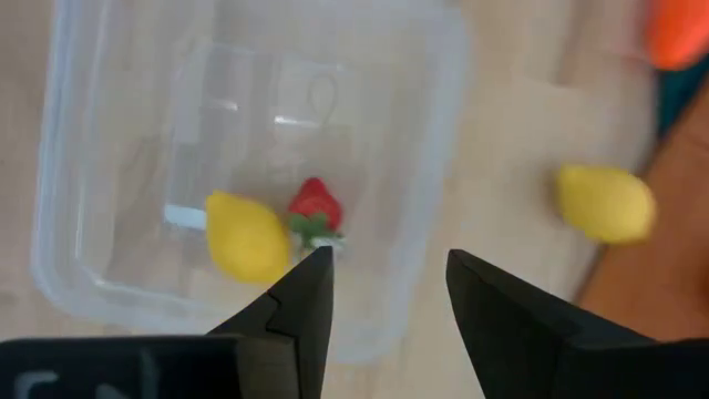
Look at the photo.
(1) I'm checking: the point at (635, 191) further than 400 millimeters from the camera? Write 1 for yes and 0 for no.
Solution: 0
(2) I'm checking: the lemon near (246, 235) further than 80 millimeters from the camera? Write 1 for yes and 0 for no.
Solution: 1
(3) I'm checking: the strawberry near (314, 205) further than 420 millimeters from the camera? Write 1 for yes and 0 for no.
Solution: 0
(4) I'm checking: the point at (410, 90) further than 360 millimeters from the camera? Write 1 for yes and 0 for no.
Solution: 0
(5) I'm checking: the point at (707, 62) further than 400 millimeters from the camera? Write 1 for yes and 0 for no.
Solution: 0
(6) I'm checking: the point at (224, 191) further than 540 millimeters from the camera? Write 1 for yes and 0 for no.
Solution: 0
